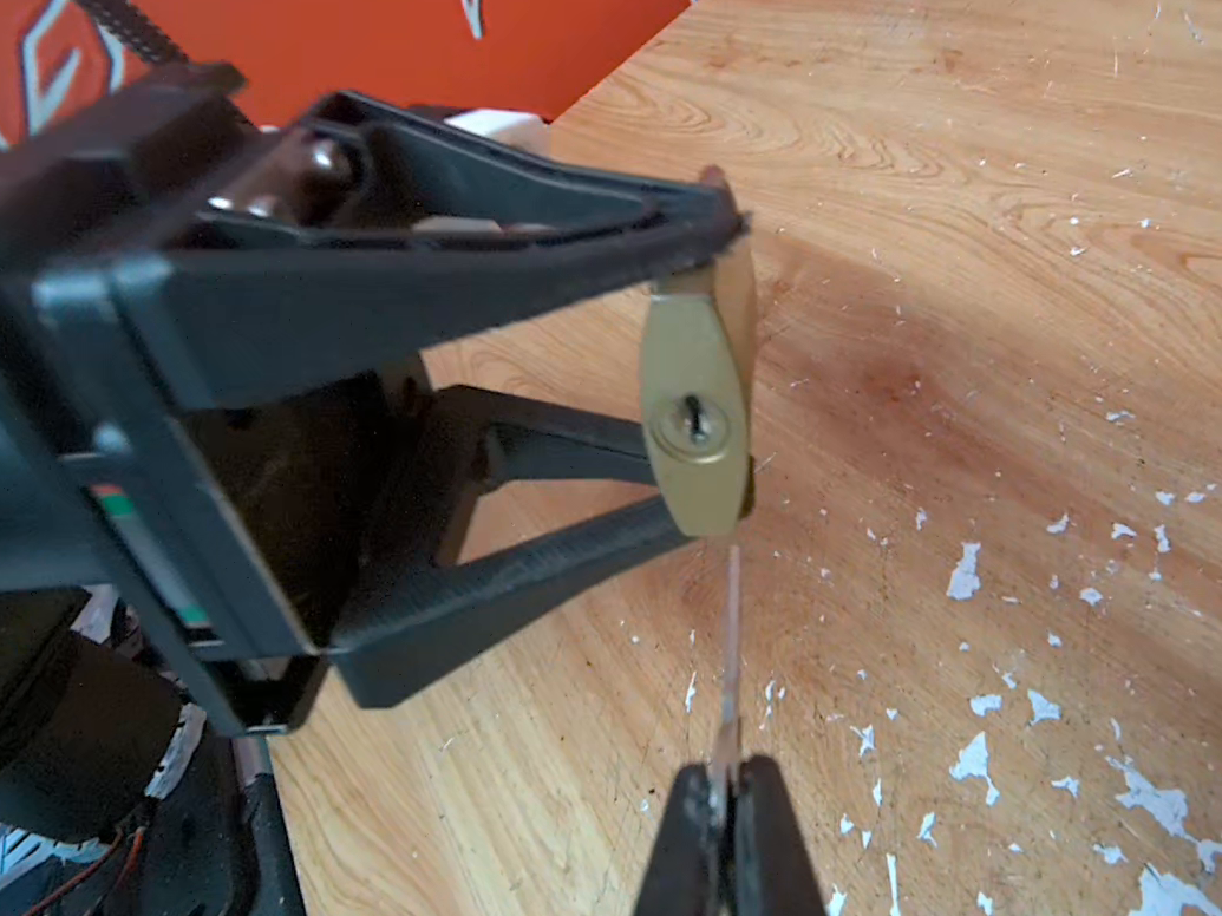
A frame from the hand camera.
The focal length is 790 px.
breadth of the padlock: 1.8 cm
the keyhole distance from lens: 13.2 cm
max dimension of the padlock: 4.7 cm
